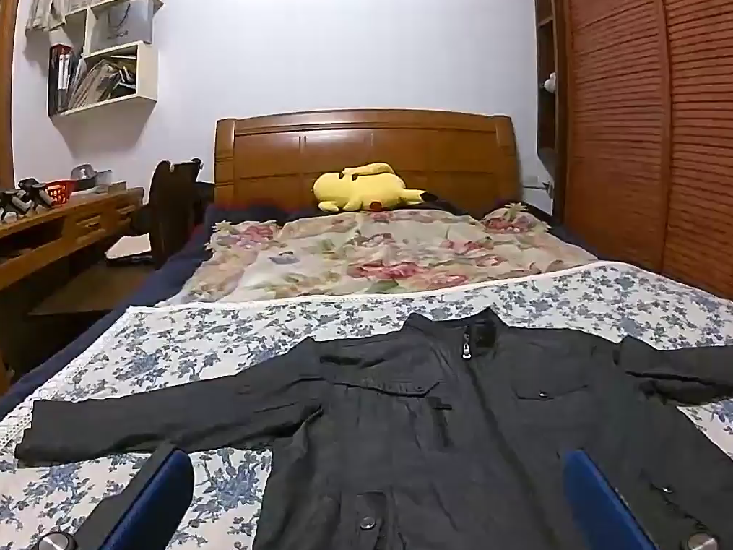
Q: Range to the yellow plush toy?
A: 1.77 m.
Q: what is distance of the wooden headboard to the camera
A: 1.94 m.
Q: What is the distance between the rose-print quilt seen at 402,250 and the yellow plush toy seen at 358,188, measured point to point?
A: 0.52 m.
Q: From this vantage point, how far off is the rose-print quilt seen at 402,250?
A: 1.40 m.
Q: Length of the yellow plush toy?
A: 0.36 m.
